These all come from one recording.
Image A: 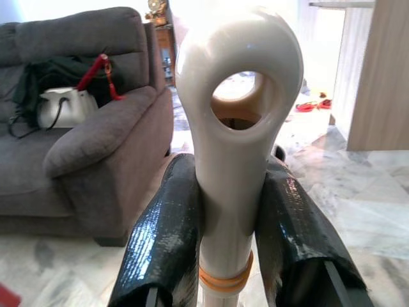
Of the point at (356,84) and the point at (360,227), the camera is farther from the point at (356,84).
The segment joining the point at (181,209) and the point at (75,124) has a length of 120.4 centimetres.
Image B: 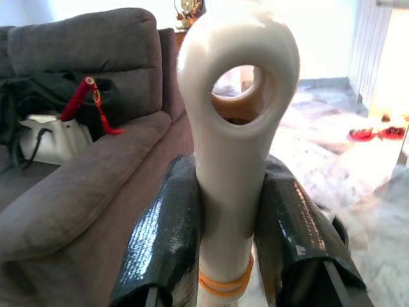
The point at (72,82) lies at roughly 87.5 centimetres from the camera.
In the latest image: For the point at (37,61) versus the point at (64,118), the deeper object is the point at (37,61).
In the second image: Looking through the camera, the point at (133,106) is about 93.9 centimetres away.
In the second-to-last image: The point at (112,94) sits 106.0 centimetres from the camera.
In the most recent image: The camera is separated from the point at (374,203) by 115.8 centimetres.
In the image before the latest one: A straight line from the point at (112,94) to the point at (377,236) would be 115.9 centimetres long.
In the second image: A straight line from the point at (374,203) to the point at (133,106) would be 110.7 centimetres long.
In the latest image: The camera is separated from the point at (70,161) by 77.6 centimetres.
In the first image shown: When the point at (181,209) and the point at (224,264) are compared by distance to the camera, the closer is the point at (181,209).
